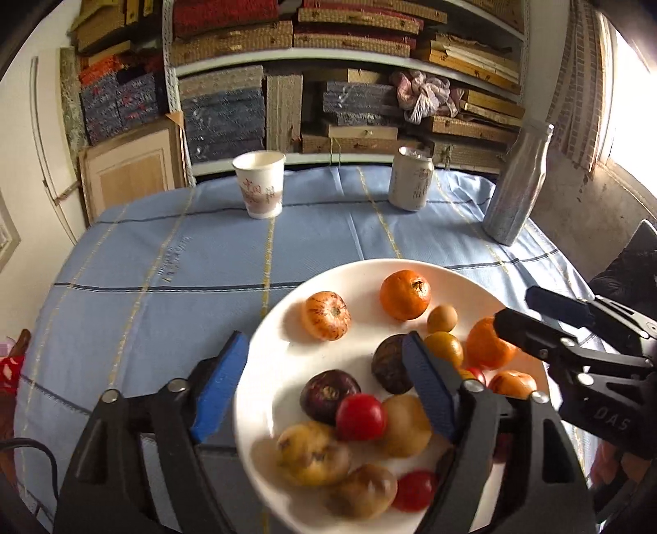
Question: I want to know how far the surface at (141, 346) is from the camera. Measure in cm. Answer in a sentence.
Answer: The range from the camera to the surface at (141, 346) is 19.4 centimeters.

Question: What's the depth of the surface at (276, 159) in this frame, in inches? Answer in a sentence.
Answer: In this image, the depth of the surface at (276, 159) is roughly 12.9 inches.

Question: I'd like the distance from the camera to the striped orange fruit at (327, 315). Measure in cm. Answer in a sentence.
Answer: The depth of the striped orange fruit at (327, 315) is 18.9 centimeters.

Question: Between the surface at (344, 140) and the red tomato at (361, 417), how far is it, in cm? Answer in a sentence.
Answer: The actual distance between the red tomato at (361, 417) and the surface at (344, 140) is close to 118.4 centimeters.

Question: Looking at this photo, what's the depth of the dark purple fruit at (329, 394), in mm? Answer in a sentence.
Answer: The range from the camera to the dark purple fruit at (329, 394) is 154 millimeters.

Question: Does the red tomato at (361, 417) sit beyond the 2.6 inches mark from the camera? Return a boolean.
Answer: True

